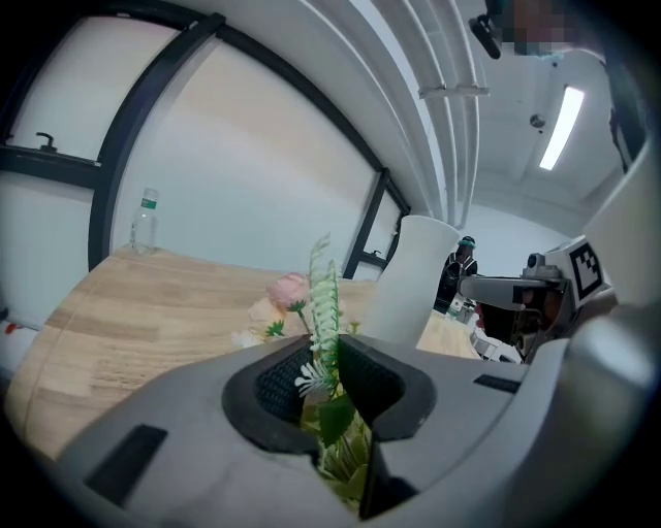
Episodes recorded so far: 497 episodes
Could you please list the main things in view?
Flowers, white vase, bottle, wooden table, windows, gripper
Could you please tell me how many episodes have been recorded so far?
497 episodes
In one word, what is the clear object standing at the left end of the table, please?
Bottle
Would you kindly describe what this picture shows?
A gripper holds flowers and greenery beside a white vase at a wooden table, with large windows behind and other people and equipment in the room.
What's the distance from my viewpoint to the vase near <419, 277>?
0.157 m.
